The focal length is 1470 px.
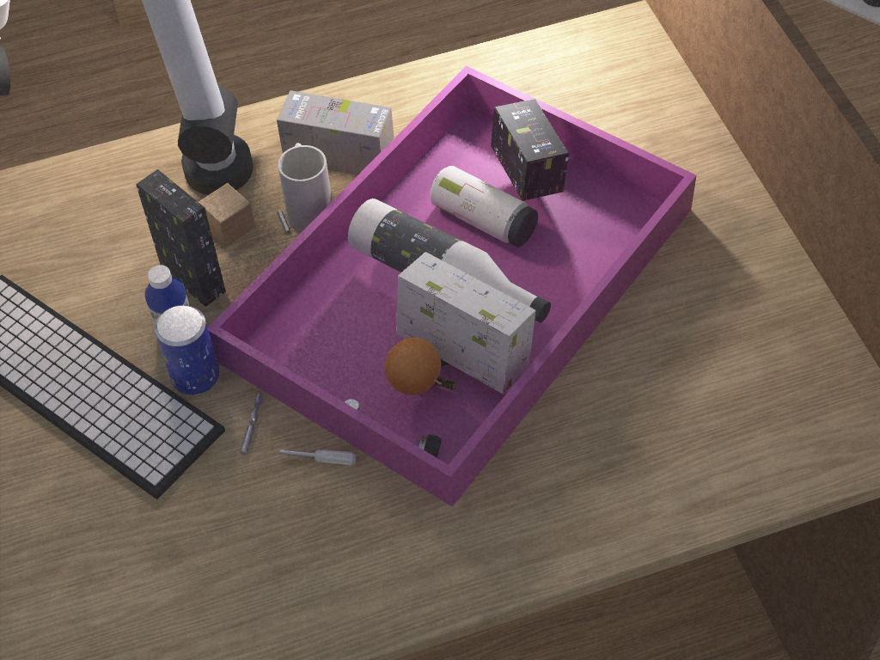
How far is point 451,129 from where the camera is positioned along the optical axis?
2258mm

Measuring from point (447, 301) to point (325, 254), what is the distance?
289 mm

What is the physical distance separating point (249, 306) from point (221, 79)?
1715 mm

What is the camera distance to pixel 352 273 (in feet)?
6.88

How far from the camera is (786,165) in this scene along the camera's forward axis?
2074mm

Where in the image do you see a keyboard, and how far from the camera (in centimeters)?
(98, 394), 197.8 centimeters

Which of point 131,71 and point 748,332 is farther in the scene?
point 131,71

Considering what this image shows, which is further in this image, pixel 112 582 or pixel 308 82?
pixel 308 82

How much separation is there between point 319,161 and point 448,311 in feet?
1.15

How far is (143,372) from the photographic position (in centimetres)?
199.7

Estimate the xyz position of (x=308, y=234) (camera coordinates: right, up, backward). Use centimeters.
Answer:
(-18.4, 13.3, -205.1)

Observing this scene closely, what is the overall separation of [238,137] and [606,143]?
55.2 cm

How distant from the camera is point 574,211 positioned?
2.15 meters

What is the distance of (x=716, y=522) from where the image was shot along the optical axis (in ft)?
6.06

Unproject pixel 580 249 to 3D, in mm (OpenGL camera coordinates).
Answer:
(201, 115, -2109)

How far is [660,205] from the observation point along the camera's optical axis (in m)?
2.15

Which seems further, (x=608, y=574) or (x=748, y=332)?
(x=748, y=332)

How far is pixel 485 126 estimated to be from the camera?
2259 millimetres

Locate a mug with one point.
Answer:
(304,185)
